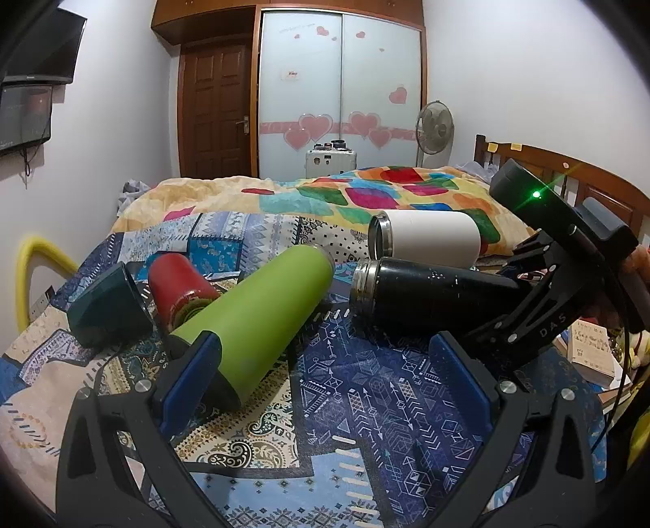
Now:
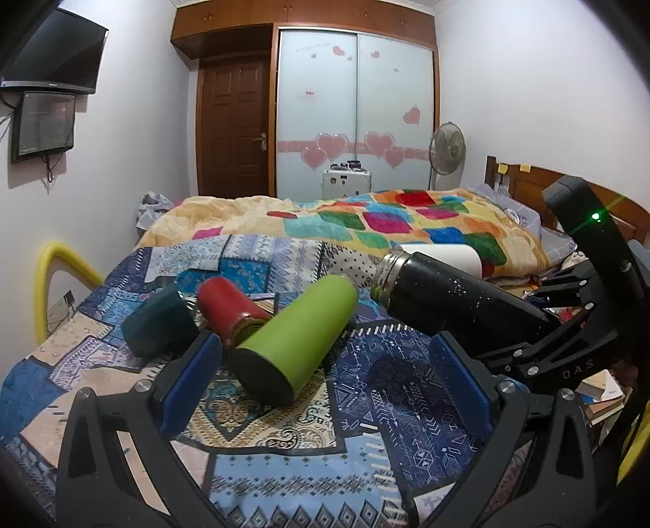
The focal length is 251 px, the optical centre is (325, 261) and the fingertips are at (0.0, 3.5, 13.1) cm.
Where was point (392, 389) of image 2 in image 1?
[375, 389]
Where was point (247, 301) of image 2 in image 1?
[199, 279]
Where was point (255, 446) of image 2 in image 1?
[196, 461]
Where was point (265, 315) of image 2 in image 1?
[216, 294]
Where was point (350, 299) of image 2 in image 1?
[321, 273]
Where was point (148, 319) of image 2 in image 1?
[91, 303]
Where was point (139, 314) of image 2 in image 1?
[82, 298]
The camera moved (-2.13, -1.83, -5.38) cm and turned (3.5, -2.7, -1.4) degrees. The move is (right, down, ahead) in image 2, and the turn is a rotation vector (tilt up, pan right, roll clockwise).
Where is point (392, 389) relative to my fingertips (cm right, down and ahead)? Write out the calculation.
Same point in image 1: (375, 389)
Lens distortion: too large to triangulate
Depth by eye: about 20.8 cm
Right of the camera: about 6.3 cm
Down from the camera: about 12.1 cm
Offset = (right, down, depth) - fingertips = (6.3, 12.1, 20.8) - (0.0, 3.5, 13.1) = (6.3, 8.6, 7.7) cm
Between the fingers? no
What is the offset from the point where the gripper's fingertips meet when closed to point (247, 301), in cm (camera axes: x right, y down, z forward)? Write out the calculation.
Same point in image 1: (199, 279)
Lens distortion: too large to triangulate
Depth by eye: about 26.3 cm
Right of the camera: about -8.6 cm
Down from the camera: about 4.3 cm
Offset = (right, down, depth) - fingertips = (-8.6, 4.3, 26.3) - (0.0, 3.5, 13.1) = (-8.6, 0.8, 13.2) cm
Between the fingers? no
